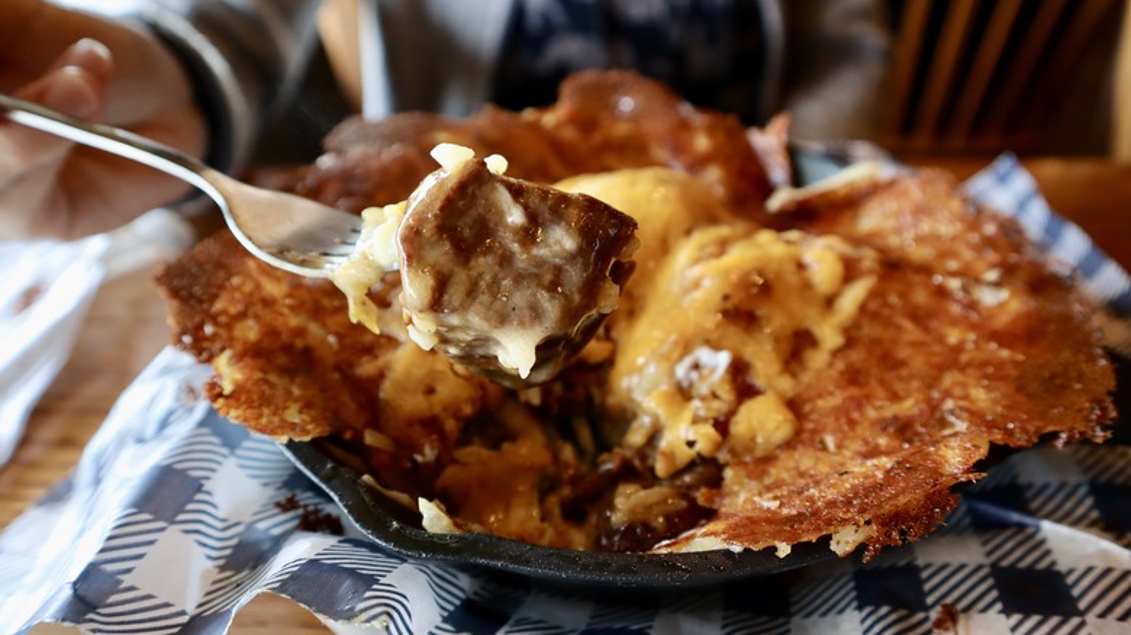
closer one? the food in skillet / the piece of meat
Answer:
the piece of meat
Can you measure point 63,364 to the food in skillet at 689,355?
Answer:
20.9 centimeters
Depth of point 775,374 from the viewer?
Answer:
26.2 centimeters
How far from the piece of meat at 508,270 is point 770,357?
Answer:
8.4 centimeters
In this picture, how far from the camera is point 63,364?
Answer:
33.6 centimeters
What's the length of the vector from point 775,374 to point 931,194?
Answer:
9.9 centimeters
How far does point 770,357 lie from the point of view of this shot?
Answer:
26.3 centimeters
